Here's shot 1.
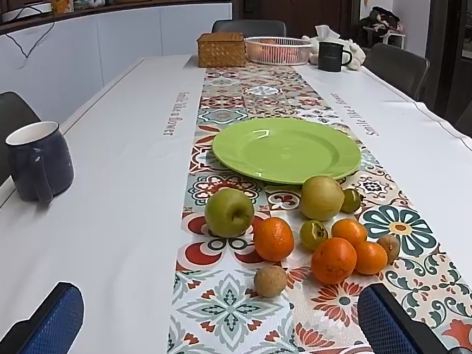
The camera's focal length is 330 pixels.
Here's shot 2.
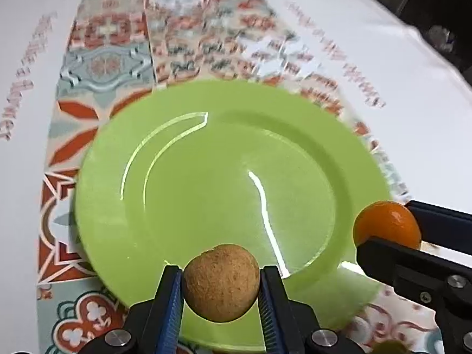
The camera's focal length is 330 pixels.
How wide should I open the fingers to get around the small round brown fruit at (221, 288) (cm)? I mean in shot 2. Around 2.6 centimetres, I'd say.
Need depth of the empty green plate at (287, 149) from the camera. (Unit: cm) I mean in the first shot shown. About 50.0 centimetres.
